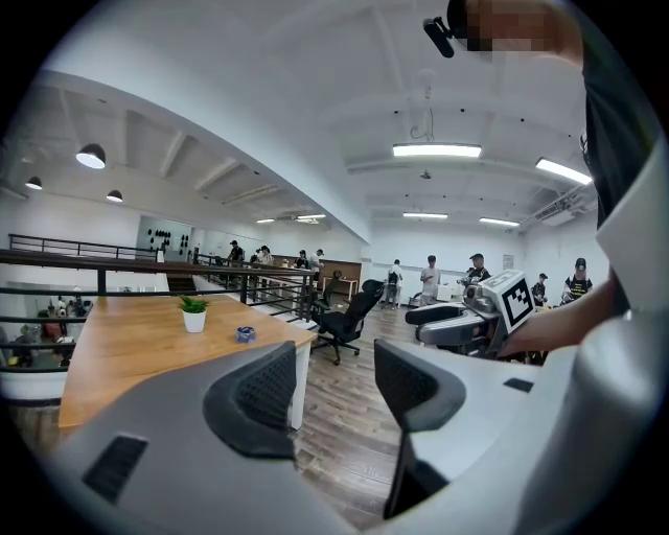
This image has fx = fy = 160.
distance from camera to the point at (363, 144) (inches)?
104.1
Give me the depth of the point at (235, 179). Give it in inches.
165.6
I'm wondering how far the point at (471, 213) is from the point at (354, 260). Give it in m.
4.363
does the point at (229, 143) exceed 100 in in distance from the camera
No
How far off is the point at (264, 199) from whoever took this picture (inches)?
215.3
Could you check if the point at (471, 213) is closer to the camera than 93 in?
No
